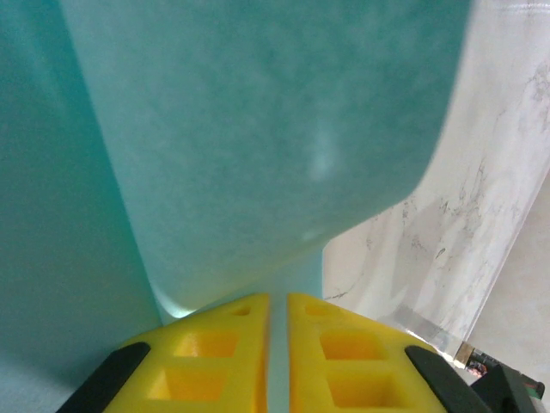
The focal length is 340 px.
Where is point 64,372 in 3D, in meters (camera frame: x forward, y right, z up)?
(0.057, -0.036, -0.029)

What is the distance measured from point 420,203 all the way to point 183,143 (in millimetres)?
123

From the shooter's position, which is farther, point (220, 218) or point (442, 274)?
point (442, 274)

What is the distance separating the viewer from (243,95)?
0.066 m

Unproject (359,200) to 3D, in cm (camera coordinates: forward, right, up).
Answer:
(10.8, 2.7, 0.2)

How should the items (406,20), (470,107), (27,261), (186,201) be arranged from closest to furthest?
(27,261) < (186,201) < (406,20) < (470,107)

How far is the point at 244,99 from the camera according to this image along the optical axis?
0.216 feet

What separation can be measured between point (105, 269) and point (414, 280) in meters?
0.175

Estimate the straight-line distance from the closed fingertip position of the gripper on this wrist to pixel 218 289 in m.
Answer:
0.021

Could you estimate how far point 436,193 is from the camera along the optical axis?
6.45 inches

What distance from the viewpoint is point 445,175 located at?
0.538 ft

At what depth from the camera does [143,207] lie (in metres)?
0.062

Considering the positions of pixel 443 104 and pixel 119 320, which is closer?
pixel 119 320

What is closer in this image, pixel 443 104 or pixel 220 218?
pixel 220 218

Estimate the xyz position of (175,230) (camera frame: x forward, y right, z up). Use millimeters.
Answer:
(68, -20, -5)

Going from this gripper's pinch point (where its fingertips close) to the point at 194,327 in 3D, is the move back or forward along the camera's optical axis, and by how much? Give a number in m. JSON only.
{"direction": "back", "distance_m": 0.025}

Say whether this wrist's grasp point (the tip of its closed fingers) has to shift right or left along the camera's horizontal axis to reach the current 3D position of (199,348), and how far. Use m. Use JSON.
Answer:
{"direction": "left", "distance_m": 0.017}

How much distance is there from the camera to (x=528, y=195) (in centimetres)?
43.1

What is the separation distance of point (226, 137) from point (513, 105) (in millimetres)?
222

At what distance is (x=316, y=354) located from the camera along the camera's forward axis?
61mm

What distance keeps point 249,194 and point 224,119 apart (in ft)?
0.060

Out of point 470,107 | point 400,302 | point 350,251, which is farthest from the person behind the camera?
point 400,302

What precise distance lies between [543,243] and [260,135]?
635mm

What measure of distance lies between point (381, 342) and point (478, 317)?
633 mm

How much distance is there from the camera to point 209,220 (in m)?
0.072

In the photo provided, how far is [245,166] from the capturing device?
0.237 feet

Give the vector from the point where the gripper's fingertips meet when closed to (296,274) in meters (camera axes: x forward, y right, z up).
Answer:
(0.001, 0.005, 0.010)
